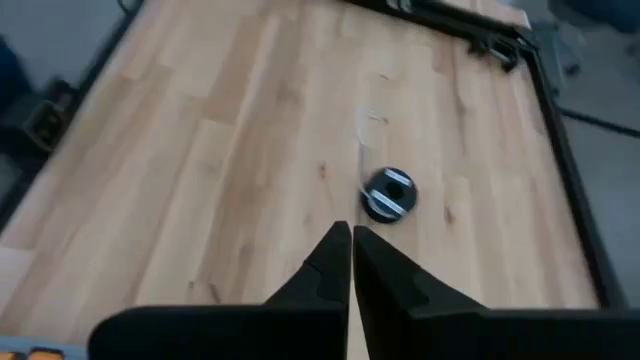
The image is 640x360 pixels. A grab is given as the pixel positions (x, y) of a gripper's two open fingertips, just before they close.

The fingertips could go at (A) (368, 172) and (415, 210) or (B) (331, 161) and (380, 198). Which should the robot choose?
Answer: A

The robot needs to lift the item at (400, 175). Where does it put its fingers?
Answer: [[362, 176], [409, 221]]

